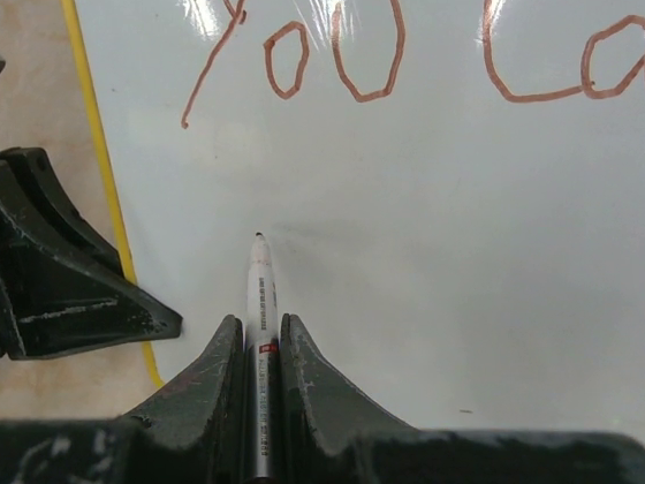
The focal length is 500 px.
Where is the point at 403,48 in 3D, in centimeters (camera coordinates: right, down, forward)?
(2.8, -6.9, 18.3)

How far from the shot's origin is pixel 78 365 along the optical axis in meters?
0.335

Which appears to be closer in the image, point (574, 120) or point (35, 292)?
point (574, 120)

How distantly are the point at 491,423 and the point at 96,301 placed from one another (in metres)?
0.209

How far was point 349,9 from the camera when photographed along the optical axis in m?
0.181

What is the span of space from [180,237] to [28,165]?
8.8cm

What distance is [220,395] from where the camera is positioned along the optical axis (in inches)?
3.35

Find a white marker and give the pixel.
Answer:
(260,301)

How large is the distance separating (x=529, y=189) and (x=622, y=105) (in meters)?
0.040

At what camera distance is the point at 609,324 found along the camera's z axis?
21.8 centimetres

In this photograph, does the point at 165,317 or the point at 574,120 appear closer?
the point at 574,120

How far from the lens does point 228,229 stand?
23.2cm

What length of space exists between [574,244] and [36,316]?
0.821 ft

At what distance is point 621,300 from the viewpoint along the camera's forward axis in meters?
0.212

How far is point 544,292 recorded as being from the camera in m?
0.216

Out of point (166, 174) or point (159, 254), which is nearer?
point (166, 174)

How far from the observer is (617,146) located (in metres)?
0.186

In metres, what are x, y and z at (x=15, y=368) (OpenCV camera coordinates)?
(-0.224, 0.092, 0.341)
